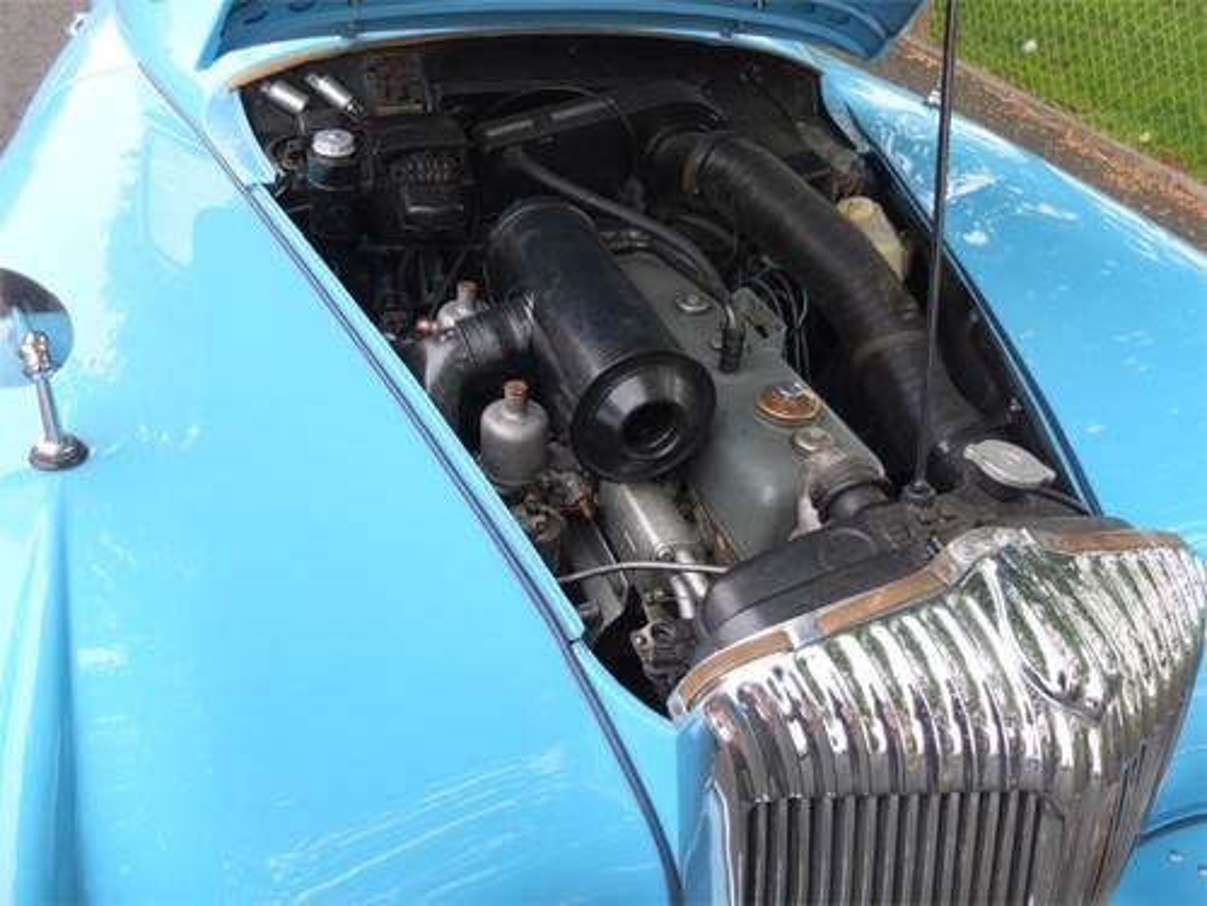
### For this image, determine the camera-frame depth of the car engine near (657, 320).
2.13 m

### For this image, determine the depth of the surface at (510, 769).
1.79 m

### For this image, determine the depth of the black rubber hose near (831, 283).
2.33 m

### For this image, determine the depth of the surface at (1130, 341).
2.36 m

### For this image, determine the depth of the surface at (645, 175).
2.64 m

